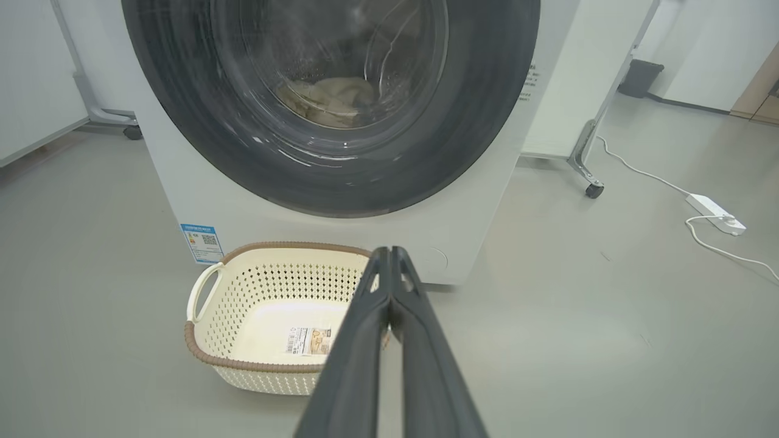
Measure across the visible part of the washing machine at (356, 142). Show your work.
True size ≈ 58.6 cm
Endpoints: (146, 142), (523, 142)
Size in the image = 523 - 146 = 377 px
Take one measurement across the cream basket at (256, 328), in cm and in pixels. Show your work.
True size ≈ 24.2 cm
Endpoints: (233, 385), (293, 242)
Size in the image = √((293 - 233)² + (385 - 242)²) = 155 px
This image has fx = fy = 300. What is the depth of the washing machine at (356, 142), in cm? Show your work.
Distance = focal length × true size / size in the image = 300 × 58.6 / 377 = 46.6 cm
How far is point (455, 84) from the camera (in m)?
0.38
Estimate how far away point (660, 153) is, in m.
1.59
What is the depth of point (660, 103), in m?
2.60
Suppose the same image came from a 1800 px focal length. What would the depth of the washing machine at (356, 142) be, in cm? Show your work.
Distance = focal length × true size / size in the image = 1800 × 58.6 / 377 = 279.8 cm
